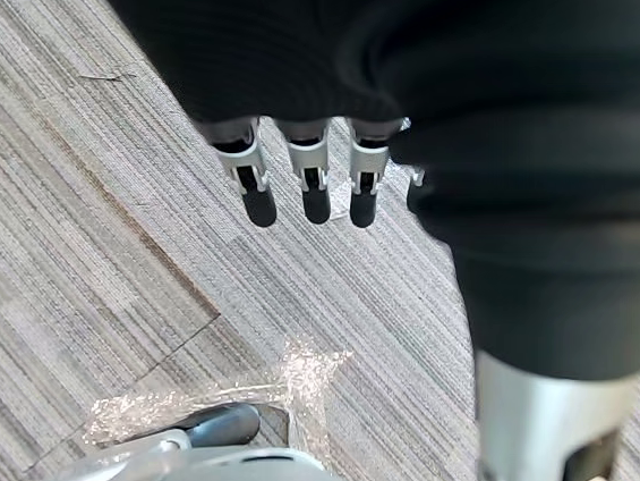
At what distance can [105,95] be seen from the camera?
0.634m

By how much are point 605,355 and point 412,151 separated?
0.164 feet

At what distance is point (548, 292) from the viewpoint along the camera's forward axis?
56mm

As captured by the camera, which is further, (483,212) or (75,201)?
(75,201)

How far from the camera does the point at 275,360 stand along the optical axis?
0.555m

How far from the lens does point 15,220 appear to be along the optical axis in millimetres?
584

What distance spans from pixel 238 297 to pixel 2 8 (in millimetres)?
675

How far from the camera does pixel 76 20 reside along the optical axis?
2.155 feet

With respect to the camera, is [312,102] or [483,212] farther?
[312,102]

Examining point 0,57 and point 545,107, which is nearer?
point 545,107

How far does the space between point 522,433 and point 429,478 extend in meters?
0.608

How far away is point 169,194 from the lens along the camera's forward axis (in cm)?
60.6

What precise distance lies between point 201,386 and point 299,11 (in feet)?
1.914

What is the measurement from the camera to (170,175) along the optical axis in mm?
613

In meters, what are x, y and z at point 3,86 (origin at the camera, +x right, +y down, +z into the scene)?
(-0.541, -0.262, 0.624)

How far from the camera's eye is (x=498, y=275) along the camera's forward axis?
0.061m

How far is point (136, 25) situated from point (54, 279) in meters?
0.638

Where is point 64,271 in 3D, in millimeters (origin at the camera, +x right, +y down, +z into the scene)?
(-410, 51, 573)

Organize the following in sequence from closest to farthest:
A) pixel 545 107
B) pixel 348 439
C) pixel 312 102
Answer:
pixel 545 107, pixel 312 102, pixel 348 439

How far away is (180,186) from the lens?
23.99 inches

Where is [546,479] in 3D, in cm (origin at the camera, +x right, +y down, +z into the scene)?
(4.4, 4.7, 6.3)

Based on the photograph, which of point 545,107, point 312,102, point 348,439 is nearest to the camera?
point 545,107

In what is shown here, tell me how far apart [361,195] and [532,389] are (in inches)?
5.21
